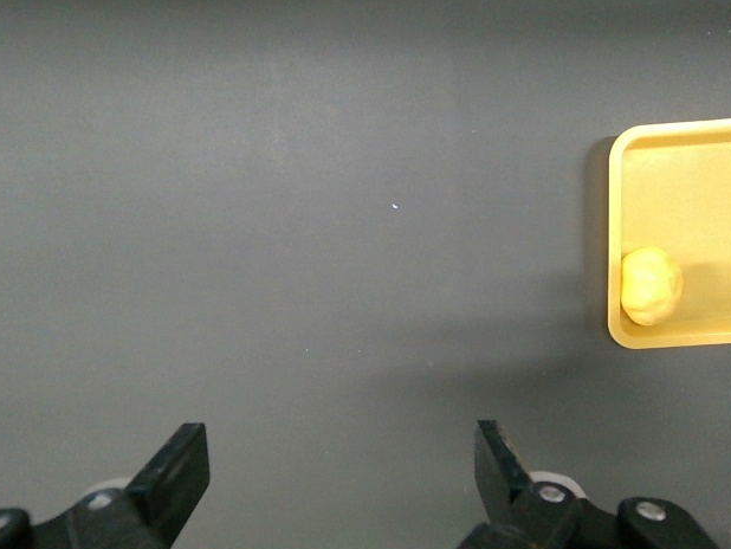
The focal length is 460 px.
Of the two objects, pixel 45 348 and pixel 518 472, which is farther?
pixel 45 348

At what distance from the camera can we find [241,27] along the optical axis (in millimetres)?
542

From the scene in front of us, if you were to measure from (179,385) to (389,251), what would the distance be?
1.088 ft

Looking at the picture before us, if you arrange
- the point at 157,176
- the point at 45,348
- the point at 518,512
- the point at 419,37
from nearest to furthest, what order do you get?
the point at 518,512 → the point at 419,37 → the point at 157,176 → the point at 45,348

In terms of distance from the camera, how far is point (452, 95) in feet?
1.785

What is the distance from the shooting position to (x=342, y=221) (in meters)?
0.571

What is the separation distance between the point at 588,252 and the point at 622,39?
0.250m

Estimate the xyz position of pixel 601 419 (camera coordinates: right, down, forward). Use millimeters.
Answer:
(312, 192, 596)

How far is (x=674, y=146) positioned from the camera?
0.540m

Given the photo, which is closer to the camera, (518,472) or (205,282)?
(518,472)

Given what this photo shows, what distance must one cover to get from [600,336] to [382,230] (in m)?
0.311

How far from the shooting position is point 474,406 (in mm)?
600

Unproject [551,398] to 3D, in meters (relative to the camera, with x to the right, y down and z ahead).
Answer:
(0.245, 0.162, 0.594)

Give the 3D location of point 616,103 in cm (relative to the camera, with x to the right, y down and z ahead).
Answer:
(29.9, -20.3, 53.8)

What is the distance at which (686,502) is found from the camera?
60.9 centimetres

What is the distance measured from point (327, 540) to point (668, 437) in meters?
0.485

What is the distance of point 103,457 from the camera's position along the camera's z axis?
2.068ft

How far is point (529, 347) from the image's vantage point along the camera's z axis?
58.6 cm

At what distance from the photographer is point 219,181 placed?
1.867 ft

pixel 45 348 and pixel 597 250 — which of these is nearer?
pixel 597 250

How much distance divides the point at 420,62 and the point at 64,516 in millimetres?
548

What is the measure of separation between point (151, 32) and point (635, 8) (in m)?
0.567

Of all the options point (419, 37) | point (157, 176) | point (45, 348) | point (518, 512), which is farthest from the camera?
point (45, 348)
